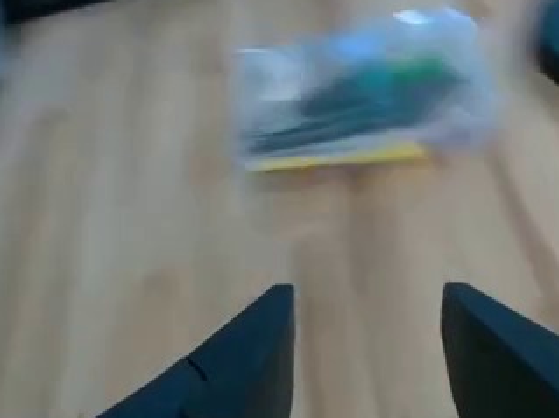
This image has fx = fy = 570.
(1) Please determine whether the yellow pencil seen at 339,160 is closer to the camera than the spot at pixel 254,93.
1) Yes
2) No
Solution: 1)
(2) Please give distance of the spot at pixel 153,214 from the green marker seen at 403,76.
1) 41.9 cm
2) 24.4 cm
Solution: 2)
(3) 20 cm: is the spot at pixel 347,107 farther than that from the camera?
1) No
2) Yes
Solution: 2)
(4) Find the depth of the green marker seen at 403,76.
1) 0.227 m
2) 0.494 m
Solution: 2)
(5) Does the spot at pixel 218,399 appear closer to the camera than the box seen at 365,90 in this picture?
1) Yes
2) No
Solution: 1)
